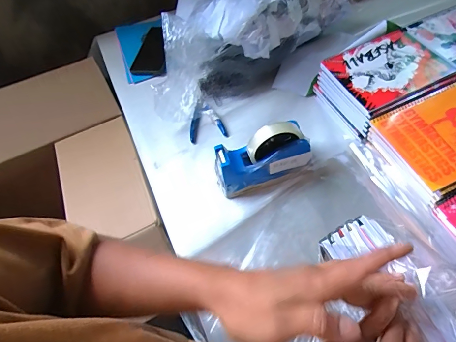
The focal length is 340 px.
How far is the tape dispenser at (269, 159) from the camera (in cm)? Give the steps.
Edges: (217, 177), (307, 139)
Actual size ~ 16.4 cm
Size in pixels = sqrt((307 - 217)**2 + (177 - 139)**2) = 98 px
Distance = focal length * actual size / size in pixels = 340 * 16.4 / 98 = 56.9 cm
